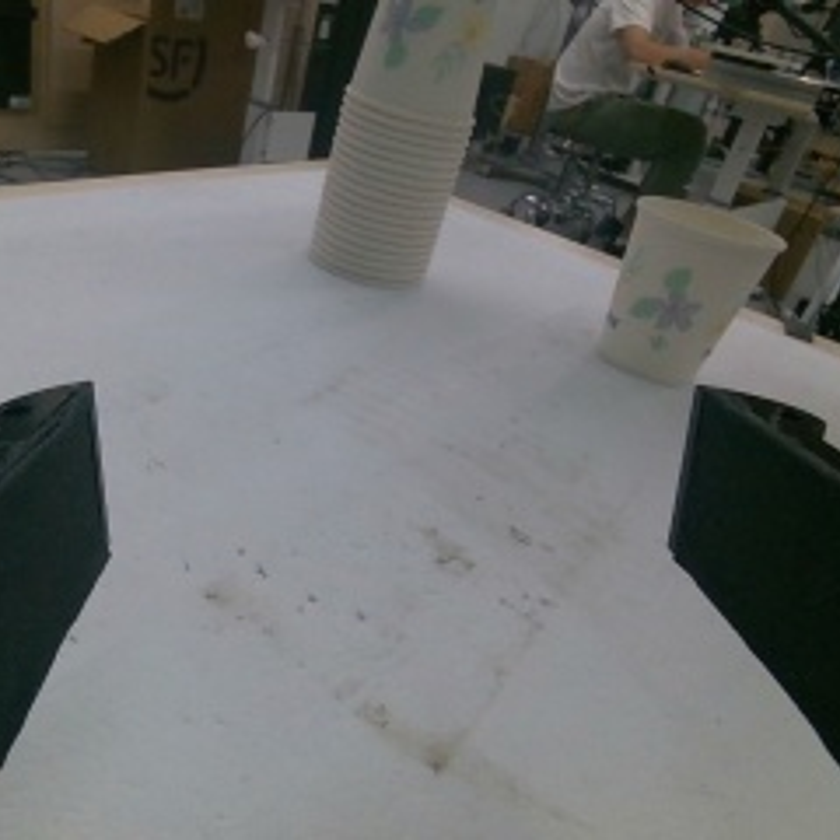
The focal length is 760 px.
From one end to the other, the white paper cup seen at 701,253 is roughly 9.5 cm.
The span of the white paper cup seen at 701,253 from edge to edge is 5.5 cm.
